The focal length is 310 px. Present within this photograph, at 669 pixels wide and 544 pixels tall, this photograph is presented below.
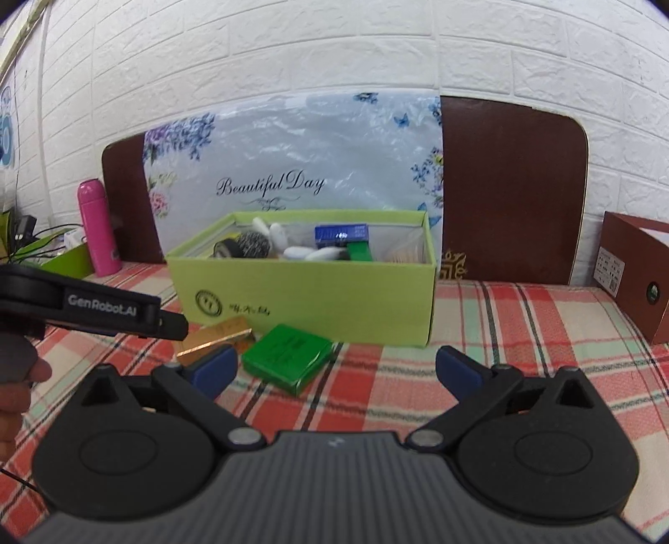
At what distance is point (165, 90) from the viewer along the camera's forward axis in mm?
410

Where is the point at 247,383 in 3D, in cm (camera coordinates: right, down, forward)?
(-7.7, 9.7, 25.2)

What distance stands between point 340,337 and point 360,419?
0.308 ft

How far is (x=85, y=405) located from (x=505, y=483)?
9.8 cm

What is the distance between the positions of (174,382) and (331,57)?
41.8 centimetres

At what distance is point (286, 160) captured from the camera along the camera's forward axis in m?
0.40

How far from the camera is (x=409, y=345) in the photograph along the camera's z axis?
0.28 meters

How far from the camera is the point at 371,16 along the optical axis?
30.6 centimetres

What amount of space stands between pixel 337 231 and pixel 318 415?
17.9 cm

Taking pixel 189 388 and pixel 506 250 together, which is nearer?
pixel 189 388

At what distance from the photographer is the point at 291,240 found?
1.403 ft

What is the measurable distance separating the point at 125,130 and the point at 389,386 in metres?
0.63

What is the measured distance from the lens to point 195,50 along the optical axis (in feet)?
1.22

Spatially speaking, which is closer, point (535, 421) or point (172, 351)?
point (535, 421)

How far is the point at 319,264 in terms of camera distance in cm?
26.1

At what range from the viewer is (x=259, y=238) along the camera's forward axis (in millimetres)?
339

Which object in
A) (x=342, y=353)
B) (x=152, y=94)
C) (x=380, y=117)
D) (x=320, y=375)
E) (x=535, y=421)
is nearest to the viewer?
(x=535, y=421)

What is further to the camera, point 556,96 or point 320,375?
point 556,96

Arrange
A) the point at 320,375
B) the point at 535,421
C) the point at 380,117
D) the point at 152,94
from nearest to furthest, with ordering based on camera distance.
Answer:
the point at 535,421 < the point at 320,375 < the point at 380,117 < the point at 152,94

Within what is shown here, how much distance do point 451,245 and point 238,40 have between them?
0.43m

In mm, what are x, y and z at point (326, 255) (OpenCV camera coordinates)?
(-9, -16, 308)

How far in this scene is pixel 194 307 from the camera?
32.4 cm

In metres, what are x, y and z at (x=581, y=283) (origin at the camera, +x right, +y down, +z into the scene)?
(0.377, 0.017, 0.367)
